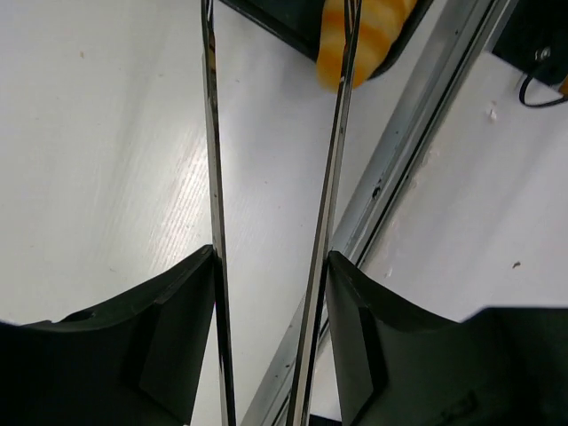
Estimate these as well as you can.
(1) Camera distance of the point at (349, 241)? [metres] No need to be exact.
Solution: 0.35 meters.
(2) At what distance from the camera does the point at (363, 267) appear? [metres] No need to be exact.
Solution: 0.35 meters.
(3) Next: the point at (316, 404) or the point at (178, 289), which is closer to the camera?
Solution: The point at (178, 289).
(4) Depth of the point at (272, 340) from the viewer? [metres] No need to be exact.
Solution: 0.37 meters.
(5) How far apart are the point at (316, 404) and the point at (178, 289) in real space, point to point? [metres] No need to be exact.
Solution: 0.36 meters.
